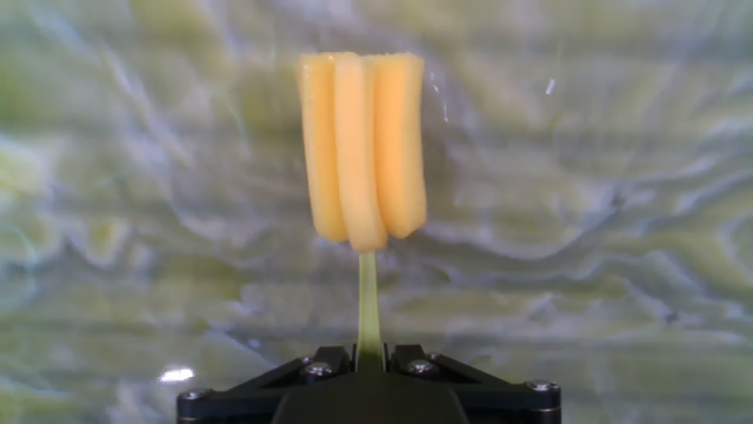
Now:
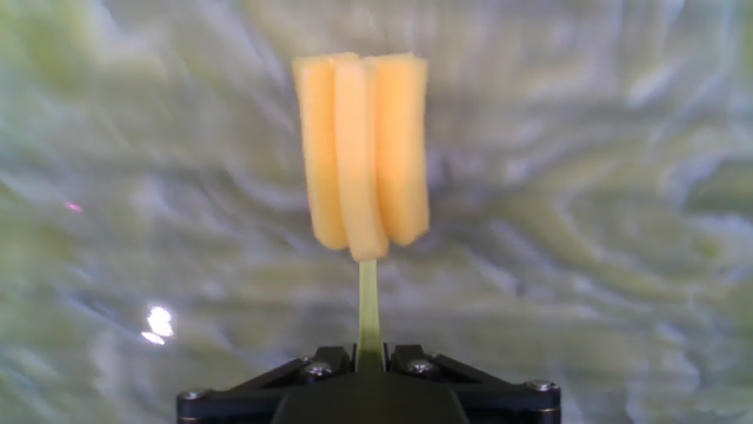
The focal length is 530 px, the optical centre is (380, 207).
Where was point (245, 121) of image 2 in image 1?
[429, 159]
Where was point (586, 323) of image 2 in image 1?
[733, 350]
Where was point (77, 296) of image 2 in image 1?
[231, 331]
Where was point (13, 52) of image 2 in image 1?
[221, 98]
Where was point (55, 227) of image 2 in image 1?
[225, 264]
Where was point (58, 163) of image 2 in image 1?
[241, 201]
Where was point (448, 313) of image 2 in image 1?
[597, 344]
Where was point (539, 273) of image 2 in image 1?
[694, 302]
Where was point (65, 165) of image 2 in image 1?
[248, 204]
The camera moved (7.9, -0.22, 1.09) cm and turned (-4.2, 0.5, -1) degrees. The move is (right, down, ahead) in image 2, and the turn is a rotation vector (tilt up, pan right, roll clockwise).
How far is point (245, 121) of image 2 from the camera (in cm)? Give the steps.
Same point in image 1: (429, 159)
Lens distortion: small
Corrected for the turn = (429, 159) rotated by (4.2, -0.5, 1) degrees = (426, 120)
Shift in x = 426 - 245 = 181 px
Pixels from centre = 426 - 380 = 46 px
Depth = (focal length * move right - pixels from centre * move ahead) / shift = (530 * 7.9 - 46 * 1.09) / 181 = (4187 - 50.14) / 181 = 4136.86 / 181 = 22.9 cm
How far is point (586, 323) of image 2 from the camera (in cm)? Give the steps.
Same point in image 1: (733, 350)
Lens distortion: small
Corrected for the turn = (733, 350) rotated by (4.2, -0.5, 1) degrees = (718, 314)
Shift in x = 718 - 586 = 132 px
Pixels from centre = 718 - 380 = 338 px
Depth = (focal length * move right - pixels from centre * move ahead) / shift = (530 * 7.9 - 338 * 1.09) / 132 = (4187 - 368.42) / 132 = 3818.58 / 132 = 28.9 cm
